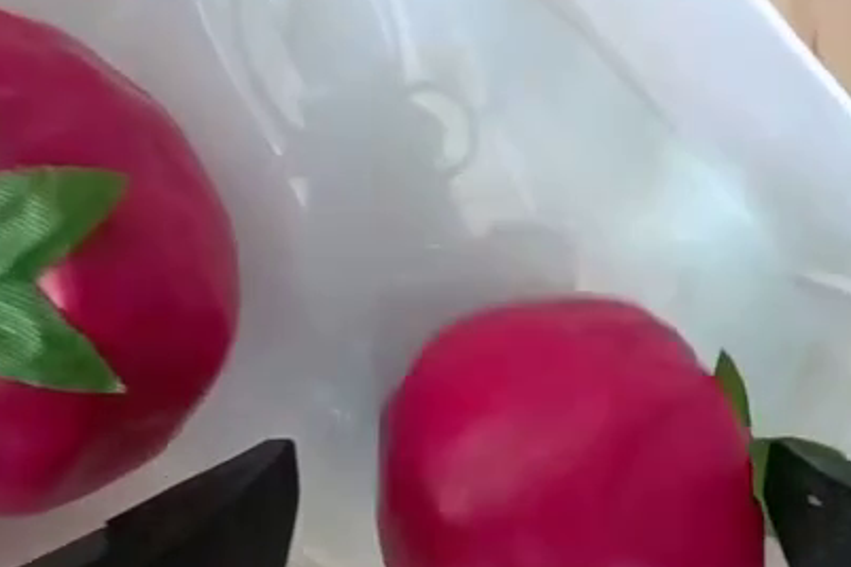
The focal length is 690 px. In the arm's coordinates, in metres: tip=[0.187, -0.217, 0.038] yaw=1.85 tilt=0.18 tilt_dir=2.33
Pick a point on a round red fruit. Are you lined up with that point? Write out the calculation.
Round red fruit: at (569, 502)
Going straight down, the gripper lands at: (541, 476)
Error right in the picture ~ 0.002 m
Error up in the picture ~ -0.001 m
Picture right, in the arm's axes = (cos(yaw), sin(yaw)) = (cos(1.85), sin(1.85)) = (-0.276, 0.961)
Picture up, in the arm's axes = (-sin(yaw), cos(yaw)) = (-0.961, -0.276)
Move = error right * picture right + error up * picture up = 0.002 * (-0.276, 0.961) + (-0.001) * (-0.961, -0.276) = (0.000, 0.002) m
Target = tip + move = (0.187, -0.217) + (0.000, 0.002) = (0.187, -0.215) m
Length of the move = sqrt(0.000**2 + 0.002**2) = 0.002 m
Lined up (within 0.02 m)? 0.002 < 0.02, so yes
